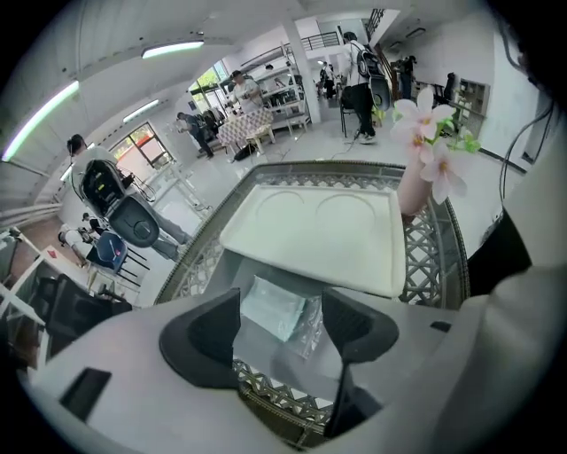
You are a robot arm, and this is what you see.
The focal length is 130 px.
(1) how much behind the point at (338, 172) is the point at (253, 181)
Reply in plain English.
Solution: The gap is 10 centimeters.
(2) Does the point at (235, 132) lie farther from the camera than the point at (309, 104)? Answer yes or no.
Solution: no
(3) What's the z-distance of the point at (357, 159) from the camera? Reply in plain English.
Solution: Roughly 165 centimeters.
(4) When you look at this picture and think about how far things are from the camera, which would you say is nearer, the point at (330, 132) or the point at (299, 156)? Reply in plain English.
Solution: Looks like the point at (299, 156).
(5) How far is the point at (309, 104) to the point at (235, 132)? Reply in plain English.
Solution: ~219 centimeters
